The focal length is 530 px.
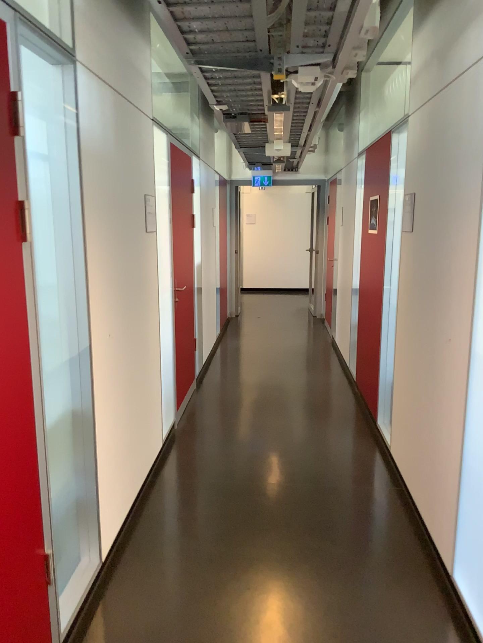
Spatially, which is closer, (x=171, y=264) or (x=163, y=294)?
(x=163, y=294)

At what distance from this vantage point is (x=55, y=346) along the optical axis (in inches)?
83.5

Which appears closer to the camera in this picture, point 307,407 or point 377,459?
point 377,459

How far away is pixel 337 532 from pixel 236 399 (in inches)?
82.6

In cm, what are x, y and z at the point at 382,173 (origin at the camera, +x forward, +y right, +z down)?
(394, 105, -104)

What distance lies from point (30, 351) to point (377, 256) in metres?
3.06

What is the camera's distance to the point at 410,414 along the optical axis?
2.92m

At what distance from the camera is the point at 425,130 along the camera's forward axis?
8.70 feet

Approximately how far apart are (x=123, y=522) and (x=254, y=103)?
267 cm

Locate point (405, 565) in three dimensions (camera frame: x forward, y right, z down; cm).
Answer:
(245, 76, 115)

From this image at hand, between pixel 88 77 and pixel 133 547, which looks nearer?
pixel 88 77

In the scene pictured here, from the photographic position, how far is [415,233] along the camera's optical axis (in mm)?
2869

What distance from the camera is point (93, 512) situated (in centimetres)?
231

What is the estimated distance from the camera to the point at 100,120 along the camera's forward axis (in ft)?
7.29

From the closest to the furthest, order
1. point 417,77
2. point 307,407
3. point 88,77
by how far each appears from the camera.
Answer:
point 88,77 → point 417,77 → point 307,407

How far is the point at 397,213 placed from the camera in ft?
10.6

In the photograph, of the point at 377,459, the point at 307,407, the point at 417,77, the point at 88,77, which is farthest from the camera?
the point at 307,407

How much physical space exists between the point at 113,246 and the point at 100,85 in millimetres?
706

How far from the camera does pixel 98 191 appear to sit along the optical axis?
224 centimetres

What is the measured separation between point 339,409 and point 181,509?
6.47ft

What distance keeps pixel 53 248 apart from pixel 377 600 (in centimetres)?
197

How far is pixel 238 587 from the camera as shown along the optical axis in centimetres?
230

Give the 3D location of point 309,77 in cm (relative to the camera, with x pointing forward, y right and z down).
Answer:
(275, 36, -122)
